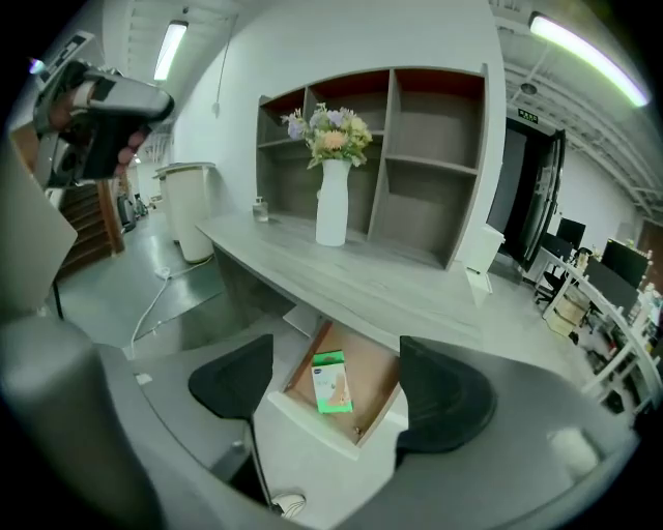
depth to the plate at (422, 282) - plate not found
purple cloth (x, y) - can't see any purple cloth
